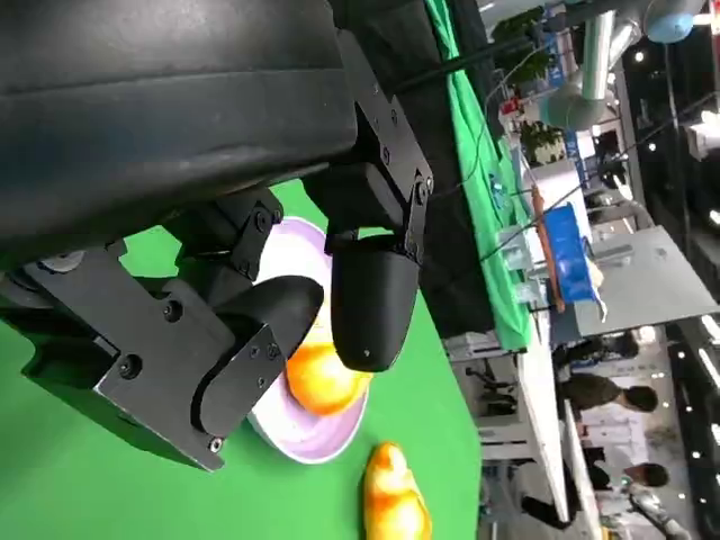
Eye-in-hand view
1. For the log: distance between the spot at pixel (0, 441) and the spot at pixel (350, 384), in mm?
217 millimeters.
2. For the log: distance between the spot at pixel (368, 396) and the spot at pixel (541, 390), in mm?
1177 millimeters.
3. For the log: distance between the spot at pixel (434, 458) and the spot at pixel (693, 344), in mm?
4256 millimeters.
